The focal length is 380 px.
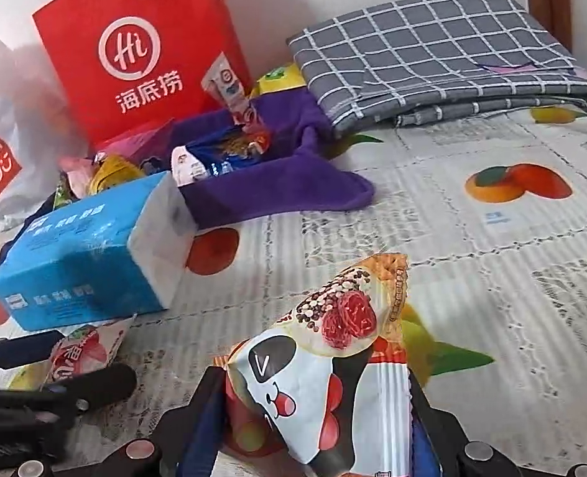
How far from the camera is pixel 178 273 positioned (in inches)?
9.91

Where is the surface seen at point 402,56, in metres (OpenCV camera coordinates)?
(0.126, -0.221, 0.410)

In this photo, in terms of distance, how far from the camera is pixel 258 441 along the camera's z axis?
0.317 feet

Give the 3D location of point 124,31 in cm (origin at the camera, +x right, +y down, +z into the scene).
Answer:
(-20.5, -25.6, 38.6)

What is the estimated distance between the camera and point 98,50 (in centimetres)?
39.7

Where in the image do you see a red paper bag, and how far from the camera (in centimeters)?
[141, 37], 39.2 centimeters

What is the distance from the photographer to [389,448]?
0.080 m

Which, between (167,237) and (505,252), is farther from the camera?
(167,237)

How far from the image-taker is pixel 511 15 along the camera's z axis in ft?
1.334

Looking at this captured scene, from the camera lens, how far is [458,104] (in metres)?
0.339

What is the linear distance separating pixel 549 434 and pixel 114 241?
0.773 feet

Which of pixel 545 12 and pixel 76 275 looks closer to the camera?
pixel 76 275

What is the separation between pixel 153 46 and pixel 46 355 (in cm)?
36.4

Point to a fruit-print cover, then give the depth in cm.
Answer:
[551, 291], 16.0 cm

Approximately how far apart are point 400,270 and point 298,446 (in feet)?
0.185

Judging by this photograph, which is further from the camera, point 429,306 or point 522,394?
point 429,306

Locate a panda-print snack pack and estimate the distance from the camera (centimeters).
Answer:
[334,379], 8.9 centimeters

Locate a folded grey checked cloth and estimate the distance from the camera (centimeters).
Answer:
(439,49), 40.9 centimeters

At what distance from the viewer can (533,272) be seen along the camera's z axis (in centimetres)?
17.4

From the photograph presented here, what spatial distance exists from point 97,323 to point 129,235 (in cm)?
8.1

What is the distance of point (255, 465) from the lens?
10.0 cm
